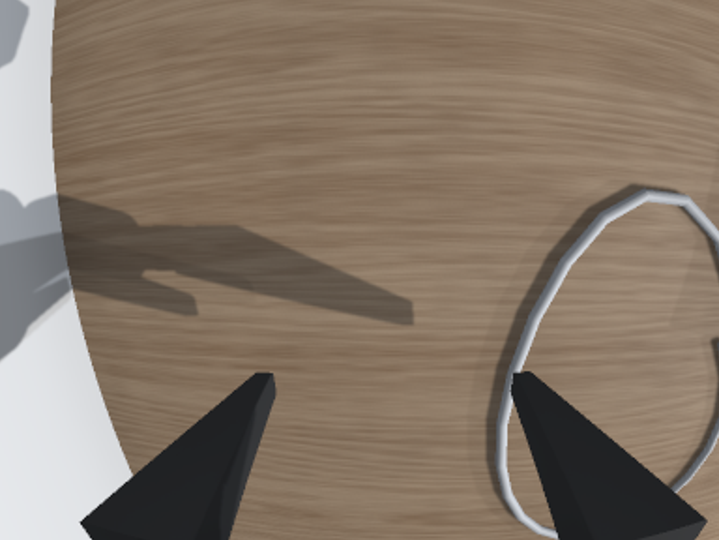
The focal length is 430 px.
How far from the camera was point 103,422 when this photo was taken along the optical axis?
204 millimetres

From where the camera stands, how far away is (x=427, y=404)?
181 millimetres

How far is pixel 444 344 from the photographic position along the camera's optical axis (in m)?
0.17

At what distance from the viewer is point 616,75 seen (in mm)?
133

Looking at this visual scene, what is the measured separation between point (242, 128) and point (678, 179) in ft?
0.59

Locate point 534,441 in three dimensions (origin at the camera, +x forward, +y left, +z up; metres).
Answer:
(0.110, -0.051, -0.050)

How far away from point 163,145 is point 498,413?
7.30 inches

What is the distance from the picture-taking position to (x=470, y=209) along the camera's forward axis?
0.16 metres

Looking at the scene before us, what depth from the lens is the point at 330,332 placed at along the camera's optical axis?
177 mm

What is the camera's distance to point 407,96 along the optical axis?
14.7 centimetres

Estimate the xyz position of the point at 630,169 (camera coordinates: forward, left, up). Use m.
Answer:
(0.143, -0.106, 0.041)

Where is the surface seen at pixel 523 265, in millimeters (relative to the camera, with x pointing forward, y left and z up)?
(159, -64, 2)

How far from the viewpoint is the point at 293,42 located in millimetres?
145

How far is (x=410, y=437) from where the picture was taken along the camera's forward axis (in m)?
0.19

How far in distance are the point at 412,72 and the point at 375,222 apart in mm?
58
